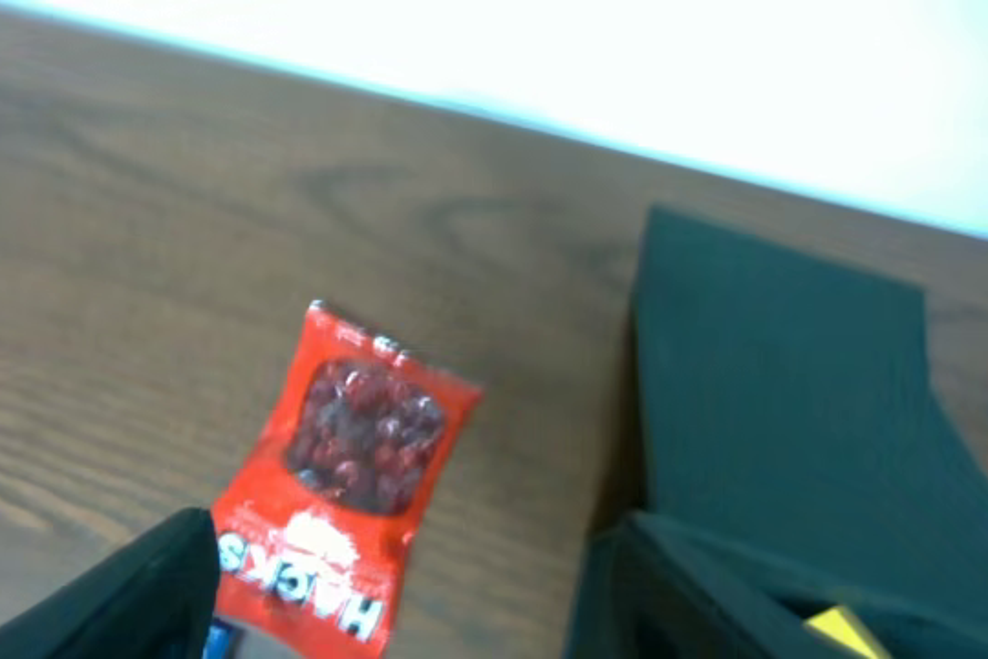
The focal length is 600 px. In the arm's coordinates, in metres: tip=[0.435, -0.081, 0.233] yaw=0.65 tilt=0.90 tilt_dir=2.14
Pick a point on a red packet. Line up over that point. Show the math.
Red packet: at (352, 478)
Where the gripper would land: (364, 586)
Error right in the image ~ -0.008 m
Error up in the image ~ 0.052 m
Image right, in the arm's axes = (cos(yaw), sin(yaw)) = (cos(0.65), sin(0.65)) = (0.796, 0.605)
Image up, in the arm's axes = (-sin(yaw), cos(yaw)) = (-0.605, 0.796)
Move = error right * image right + error up * image up = -0.008 * (0.796, 0.605) + 0.052 * (-0.605, 0.796) = (-0.038, 0.037) m
New position = tip + move = (0.435, -0.081) + (-0.038, 0.037) = (0.397, -0.044) m
Length of the move = sqrt((-0.038)**2 + 0.037**2) = 0.053 m
Lined up to begin with (within 0.02 m)? 0.053 >= 0.02, so no
